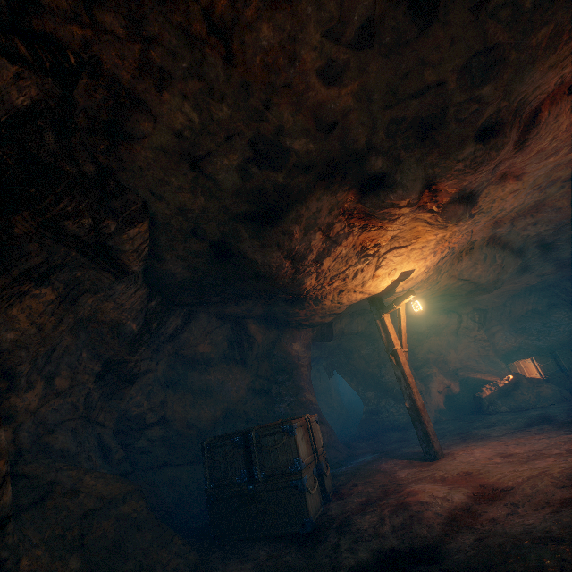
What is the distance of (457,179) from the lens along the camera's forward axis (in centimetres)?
480

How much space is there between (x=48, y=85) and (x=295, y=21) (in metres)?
2.43

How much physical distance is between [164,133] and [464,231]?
767 centimetres

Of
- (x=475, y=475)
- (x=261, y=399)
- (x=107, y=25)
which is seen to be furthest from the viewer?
(x=261, y=399)

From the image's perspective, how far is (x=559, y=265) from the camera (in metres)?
12.0

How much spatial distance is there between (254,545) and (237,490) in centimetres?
88

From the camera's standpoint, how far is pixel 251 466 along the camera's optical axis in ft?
19.0

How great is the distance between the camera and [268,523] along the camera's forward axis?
511 cm

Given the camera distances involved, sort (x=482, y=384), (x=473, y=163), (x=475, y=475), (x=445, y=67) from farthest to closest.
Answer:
(x=482, y=384), (x=475, y=475), (x=473, y=163), (x=445, y=67)

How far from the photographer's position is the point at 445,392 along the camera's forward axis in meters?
15.1

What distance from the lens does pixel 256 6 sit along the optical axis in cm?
265

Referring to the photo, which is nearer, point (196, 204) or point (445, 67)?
point (445, 67)

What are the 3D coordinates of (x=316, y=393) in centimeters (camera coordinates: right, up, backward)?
(230, -803, -2131)

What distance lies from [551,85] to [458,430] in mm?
11050

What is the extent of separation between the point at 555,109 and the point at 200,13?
5.23m

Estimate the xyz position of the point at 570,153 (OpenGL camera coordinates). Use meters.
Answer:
(5.70, 2.66, -5.72)

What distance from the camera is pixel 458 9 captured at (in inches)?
115

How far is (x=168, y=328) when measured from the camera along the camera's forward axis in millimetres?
7762

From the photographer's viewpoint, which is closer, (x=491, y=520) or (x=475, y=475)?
(x=491, y=520)

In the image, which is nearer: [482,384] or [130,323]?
[130,323]

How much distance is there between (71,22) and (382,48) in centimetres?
303

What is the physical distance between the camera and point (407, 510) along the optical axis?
14.4ft

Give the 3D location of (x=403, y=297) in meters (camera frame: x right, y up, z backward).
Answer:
(3.36, -0.32, -8.17)
